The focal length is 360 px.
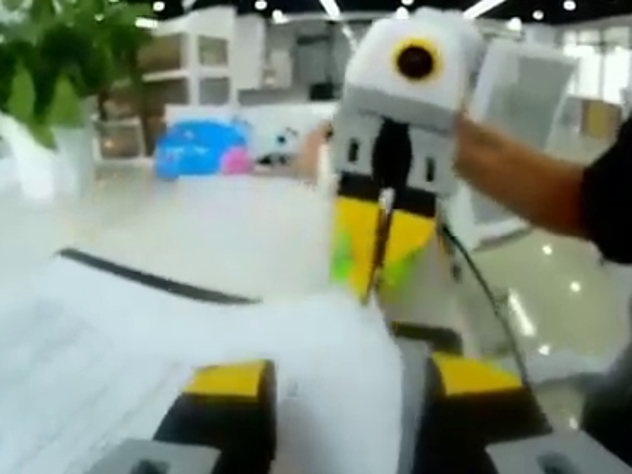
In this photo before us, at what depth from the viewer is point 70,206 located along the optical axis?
1.219 ft

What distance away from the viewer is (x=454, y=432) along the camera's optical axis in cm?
7.3

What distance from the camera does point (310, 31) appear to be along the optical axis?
14.492 feet

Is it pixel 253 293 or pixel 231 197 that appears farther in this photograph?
pixel 231 197

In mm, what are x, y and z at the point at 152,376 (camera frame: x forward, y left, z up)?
(158, 84, -73)

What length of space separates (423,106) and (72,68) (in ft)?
1.327

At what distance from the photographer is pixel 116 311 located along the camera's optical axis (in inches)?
7.97

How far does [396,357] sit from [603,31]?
4.806m

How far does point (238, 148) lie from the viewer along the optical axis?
1.432 ft

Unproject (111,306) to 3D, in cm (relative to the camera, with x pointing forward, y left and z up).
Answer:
(20.7, 13.7, -5.1)

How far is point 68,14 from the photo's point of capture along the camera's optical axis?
27.2 cm

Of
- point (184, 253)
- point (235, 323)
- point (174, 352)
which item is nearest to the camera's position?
point (174, 352)

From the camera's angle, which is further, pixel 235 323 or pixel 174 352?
pixel 235 323

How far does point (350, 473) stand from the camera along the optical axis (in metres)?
0.108

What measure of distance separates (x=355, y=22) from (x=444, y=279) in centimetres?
509.7

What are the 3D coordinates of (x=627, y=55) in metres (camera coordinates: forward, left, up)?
(2.402, -3.500, 1.900)

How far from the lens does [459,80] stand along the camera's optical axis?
19.7cm

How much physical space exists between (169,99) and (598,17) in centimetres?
479.6

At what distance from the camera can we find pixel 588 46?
291.3 cm

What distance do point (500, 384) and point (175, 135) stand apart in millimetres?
449

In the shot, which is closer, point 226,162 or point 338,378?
point 338,378

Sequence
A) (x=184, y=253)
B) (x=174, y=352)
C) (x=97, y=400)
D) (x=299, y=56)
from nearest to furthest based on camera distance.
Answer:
(x=97, y=400) → (x=174, y=352) → (x=184, y=253) → (x=299, y=56)

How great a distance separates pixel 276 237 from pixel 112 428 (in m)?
0.206
